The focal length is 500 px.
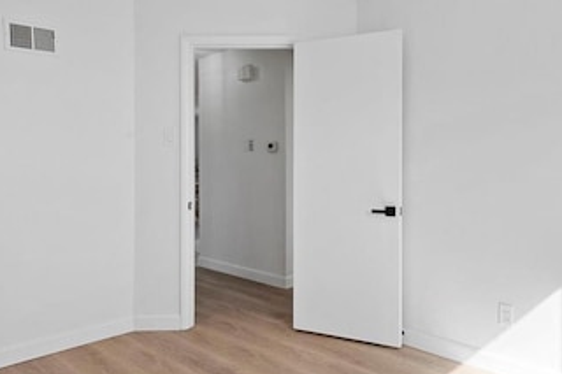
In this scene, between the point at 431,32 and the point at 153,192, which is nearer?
the point at 431,32

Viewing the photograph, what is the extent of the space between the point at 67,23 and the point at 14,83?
0.54 metres

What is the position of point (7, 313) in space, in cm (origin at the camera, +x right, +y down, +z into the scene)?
(-166, 76, 321)

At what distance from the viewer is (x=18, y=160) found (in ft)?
10.5

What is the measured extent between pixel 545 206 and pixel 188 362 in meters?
2.28

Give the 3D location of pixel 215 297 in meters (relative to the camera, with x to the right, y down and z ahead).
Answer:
(-0.57, 0.98, 4.56)

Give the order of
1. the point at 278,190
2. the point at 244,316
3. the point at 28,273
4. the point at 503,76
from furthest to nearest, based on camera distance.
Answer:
the point at 278,190
the point at 244,316
the point at 28,273
the point at 503,76

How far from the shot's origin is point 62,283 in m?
3.45

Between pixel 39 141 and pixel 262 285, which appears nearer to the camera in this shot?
pixel 39 141

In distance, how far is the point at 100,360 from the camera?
3.23 m

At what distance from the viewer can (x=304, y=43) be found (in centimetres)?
356

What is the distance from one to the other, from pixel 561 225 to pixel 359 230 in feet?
4.19

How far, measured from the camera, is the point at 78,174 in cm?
348

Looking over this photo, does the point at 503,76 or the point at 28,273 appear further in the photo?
the point at 28,273

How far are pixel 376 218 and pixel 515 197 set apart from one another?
0.91 meters

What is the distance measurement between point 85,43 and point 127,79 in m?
0.37

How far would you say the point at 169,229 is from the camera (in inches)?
147

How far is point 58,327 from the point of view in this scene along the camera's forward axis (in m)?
3.43

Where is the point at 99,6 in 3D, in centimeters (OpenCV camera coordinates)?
(-125, -126, 350)

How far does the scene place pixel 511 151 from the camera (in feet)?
9.12

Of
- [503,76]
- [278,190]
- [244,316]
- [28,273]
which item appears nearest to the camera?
[503,76]

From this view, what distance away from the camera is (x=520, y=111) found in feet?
8.96

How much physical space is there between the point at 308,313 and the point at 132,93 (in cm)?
205
